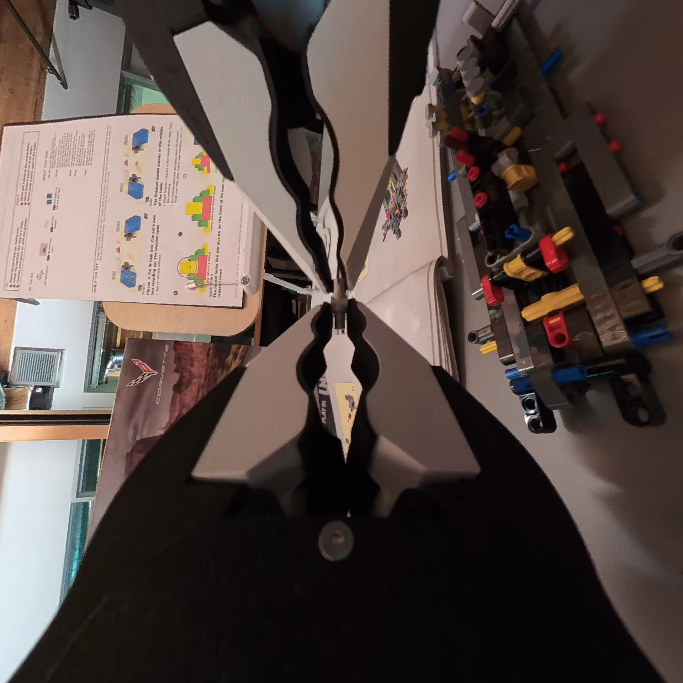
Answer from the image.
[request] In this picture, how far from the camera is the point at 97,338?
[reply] 3.333 metres
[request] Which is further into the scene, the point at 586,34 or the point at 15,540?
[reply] the point at 15,540
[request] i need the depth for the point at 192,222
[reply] 0.417 metres
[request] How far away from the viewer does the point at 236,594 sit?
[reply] 0.043 metres
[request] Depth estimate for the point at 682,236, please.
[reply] 0.087 metres
